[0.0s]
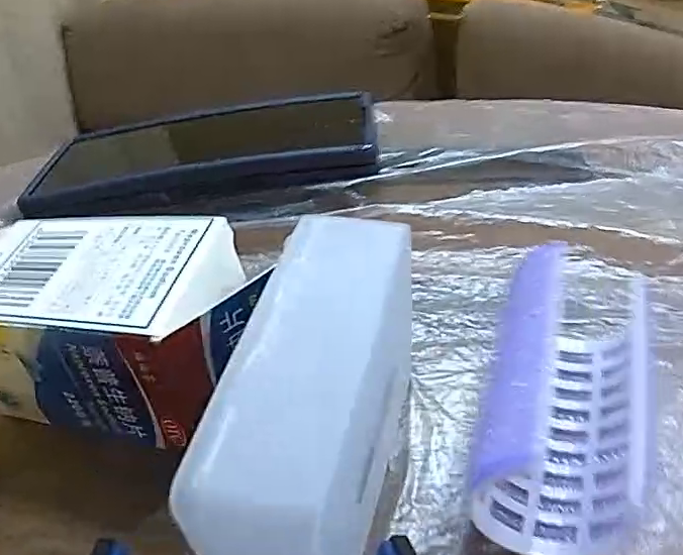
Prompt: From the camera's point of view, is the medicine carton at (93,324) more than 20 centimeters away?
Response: No.

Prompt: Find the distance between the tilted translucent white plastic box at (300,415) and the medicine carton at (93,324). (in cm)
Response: About 6.3 centimeters apart.

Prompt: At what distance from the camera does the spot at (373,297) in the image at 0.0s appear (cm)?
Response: About 12.4 centimeters.

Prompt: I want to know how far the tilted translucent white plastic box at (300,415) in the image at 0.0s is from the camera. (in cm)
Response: Approximately 10.1 centimeters.

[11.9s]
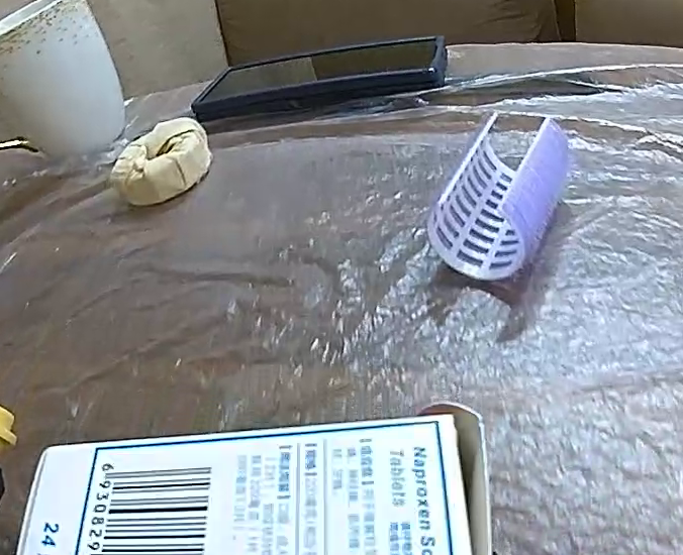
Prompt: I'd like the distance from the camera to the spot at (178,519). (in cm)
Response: The spot at (178,519) sits about 9.2 centimeters away.

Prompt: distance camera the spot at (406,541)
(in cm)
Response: That's 8.6 centimeters.

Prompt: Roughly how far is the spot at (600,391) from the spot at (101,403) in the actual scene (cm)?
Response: About 18.5 centimeters.

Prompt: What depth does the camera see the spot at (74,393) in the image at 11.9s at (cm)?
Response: Roughly 23.9 centimeters from the viewpoint.

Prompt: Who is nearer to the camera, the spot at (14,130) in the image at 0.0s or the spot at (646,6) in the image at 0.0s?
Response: The spot at (646,6) in the image at 0.0s is in front.

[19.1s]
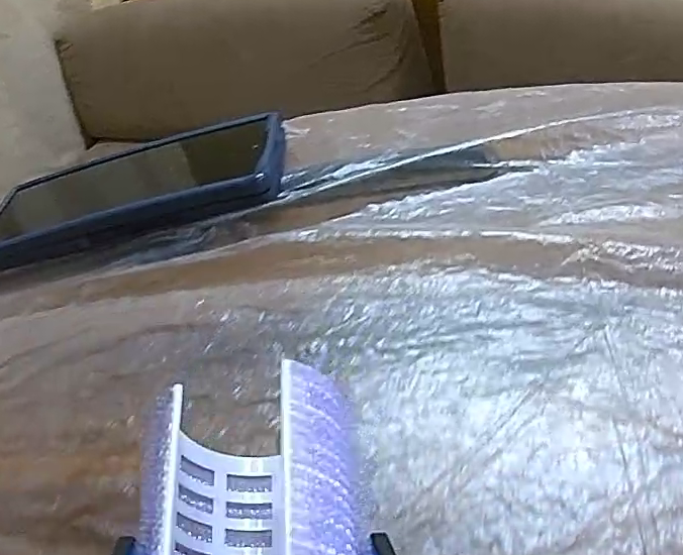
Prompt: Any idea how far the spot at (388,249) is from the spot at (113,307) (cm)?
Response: approx 10.7 centimeters

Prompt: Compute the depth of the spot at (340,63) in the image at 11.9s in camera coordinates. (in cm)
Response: I'd estimate 37.9 centimeters.

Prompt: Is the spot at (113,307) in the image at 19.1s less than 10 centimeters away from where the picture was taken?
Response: No.

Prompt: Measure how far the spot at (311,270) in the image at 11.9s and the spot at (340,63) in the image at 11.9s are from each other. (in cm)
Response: It comes to 18.0 centimeters.

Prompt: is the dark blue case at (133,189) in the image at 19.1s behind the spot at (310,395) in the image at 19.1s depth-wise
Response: Yes.

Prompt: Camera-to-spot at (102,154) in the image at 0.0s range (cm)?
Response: I'd say 27.4 centimeters.

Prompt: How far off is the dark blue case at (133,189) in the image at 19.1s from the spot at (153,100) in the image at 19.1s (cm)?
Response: Best guess: 120.8 centimeters.

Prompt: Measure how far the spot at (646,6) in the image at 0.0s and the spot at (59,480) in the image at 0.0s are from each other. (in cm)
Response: Somewhere around 109.8 centimeters.

